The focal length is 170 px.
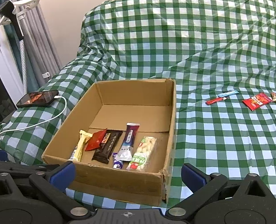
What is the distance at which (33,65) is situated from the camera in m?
0.840

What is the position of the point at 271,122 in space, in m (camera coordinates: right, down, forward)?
(0.476, 0.026, 0.447)

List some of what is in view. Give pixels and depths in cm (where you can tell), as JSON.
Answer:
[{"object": "flat red packet", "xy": [258, 101], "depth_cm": 53.3}, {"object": "thin blue stick", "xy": [228, 93], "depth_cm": 60.7}, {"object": "tiny brown candy", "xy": [274, 97]}, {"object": "thin red stick", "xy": [214, 101], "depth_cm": 58.4}]

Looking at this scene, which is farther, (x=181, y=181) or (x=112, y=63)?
(x=112, y=63)

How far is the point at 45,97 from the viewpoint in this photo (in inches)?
18.79

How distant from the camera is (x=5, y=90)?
93.0cm

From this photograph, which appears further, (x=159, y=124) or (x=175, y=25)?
(x=175, y=25)

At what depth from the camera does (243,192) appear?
6.2 centimetres

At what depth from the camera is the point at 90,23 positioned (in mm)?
755

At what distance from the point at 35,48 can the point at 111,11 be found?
48.8 cm

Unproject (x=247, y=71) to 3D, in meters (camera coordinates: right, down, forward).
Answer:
(0.497, -0.190, 0.620)

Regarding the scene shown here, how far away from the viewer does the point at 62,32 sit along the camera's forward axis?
98.2 centimetres

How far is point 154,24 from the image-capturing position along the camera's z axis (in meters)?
0.700

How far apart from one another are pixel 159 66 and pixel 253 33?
50.8cm

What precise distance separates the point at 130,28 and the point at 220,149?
65.4 cm

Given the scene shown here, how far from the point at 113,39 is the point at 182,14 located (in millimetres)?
356

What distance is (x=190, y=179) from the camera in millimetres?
111

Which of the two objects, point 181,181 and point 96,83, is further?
point 96,83
